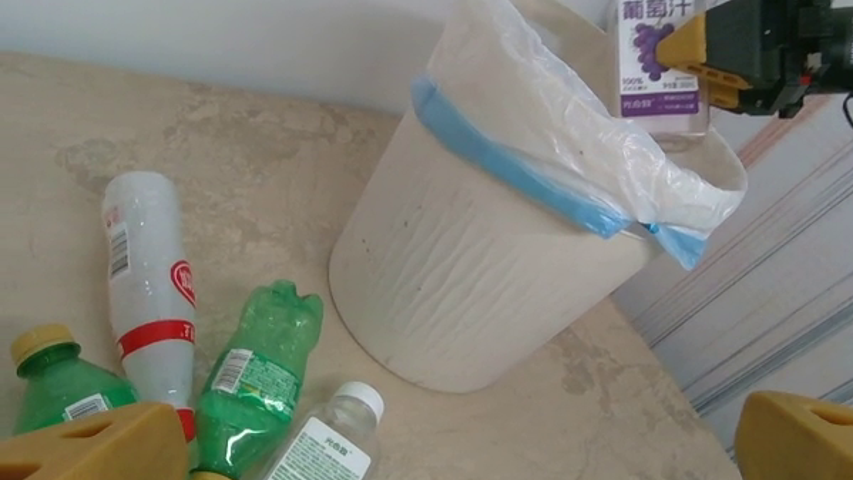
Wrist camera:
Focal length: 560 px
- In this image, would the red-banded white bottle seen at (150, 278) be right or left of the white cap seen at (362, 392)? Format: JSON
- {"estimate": "left"}
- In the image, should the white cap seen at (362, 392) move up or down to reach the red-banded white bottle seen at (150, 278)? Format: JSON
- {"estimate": "up"}
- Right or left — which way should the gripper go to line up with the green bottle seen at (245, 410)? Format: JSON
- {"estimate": "left"}
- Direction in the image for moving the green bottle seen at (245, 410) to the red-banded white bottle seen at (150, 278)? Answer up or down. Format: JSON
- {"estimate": "up"}
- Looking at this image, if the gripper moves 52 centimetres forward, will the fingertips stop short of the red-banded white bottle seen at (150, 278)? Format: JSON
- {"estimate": false}
